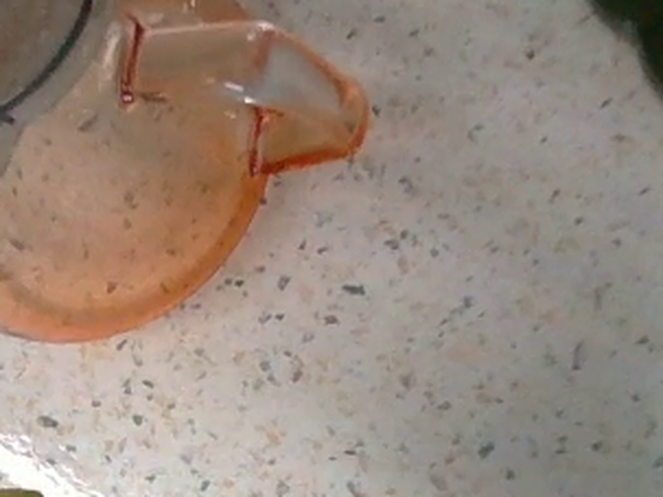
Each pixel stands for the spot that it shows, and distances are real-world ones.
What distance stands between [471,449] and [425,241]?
5.0 cm

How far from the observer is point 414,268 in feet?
0.68

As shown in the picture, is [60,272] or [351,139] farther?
[60,272]

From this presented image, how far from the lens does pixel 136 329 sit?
221 mm

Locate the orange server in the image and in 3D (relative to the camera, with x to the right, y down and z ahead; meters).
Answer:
[92, 228], at (-0.063, -0.005, 0.229)

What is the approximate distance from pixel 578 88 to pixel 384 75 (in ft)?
0.16

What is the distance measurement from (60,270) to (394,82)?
0.329 ft

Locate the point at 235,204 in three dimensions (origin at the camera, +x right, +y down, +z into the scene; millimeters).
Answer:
(-24, -11, 214)

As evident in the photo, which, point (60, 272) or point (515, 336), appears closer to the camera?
point (515, 336)

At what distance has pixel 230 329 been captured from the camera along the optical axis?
21.5cm

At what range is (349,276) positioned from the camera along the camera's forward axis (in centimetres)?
21.0

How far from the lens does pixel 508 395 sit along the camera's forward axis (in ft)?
0.64

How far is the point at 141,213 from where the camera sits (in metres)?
0.23

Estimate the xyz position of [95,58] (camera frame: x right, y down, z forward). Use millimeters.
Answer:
(-38, -31, 138)

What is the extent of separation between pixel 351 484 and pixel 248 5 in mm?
127

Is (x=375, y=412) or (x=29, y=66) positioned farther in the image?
(x=375, y=412)

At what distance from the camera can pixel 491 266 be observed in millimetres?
202

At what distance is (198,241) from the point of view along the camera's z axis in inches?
8.52
